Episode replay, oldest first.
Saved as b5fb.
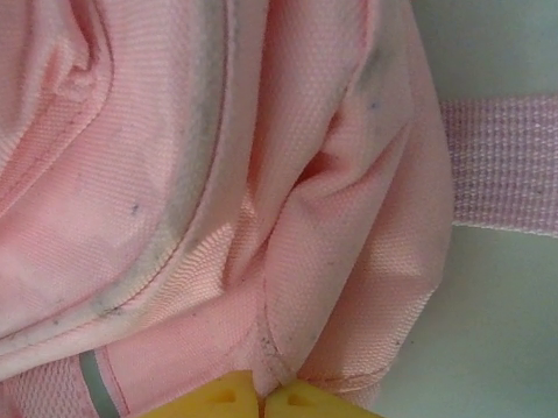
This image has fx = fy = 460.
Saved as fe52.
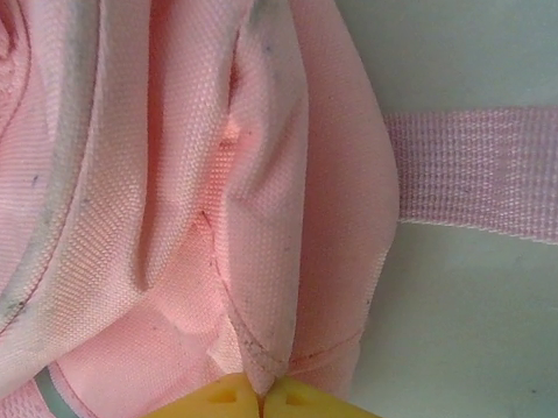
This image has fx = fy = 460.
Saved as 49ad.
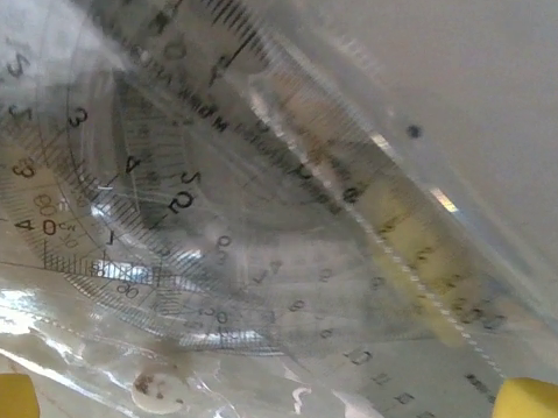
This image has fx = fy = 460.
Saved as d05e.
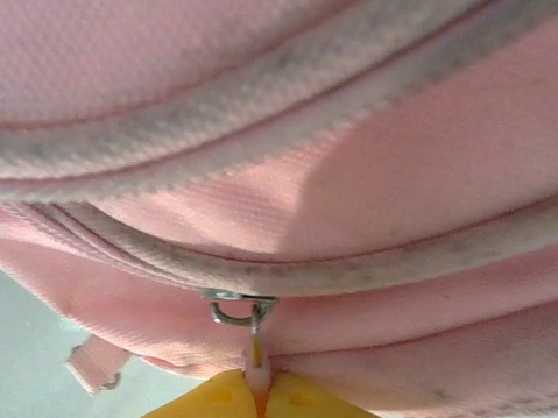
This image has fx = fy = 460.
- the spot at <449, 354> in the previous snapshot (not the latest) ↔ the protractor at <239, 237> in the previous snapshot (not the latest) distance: 5.7 cm
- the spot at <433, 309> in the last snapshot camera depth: 8.0 cm
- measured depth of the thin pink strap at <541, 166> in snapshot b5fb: 8.7 cm
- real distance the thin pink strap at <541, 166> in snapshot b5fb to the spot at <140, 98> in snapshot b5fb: 7.4 cm
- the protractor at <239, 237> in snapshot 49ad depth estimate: 8.3 cm
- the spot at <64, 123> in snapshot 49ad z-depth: 7.0 cm
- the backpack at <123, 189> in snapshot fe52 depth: 8.7 cm
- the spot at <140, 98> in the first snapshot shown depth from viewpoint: 8.0 cm
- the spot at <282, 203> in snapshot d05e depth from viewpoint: 6.7 cm
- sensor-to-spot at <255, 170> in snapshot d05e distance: 6.3 cm
